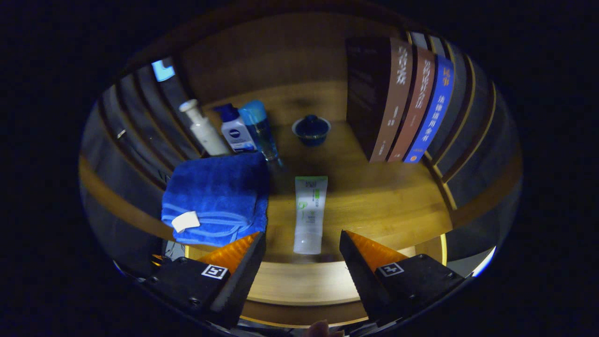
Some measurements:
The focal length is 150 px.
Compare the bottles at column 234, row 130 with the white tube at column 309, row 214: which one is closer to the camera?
the white tube
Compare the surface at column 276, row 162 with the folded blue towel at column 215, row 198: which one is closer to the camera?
the folded blue towel at column 215, row 198
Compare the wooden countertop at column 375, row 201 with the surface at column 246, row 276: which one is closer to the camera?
the surface at column 246, row 276
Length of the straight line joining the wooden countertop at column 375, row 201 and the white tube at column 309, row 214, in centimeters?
10.9 centimeters
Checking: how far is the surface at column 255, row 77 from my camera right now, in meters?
0.255 meters
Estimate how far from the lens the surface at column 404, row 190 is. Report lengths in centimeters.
22.8 centimeters
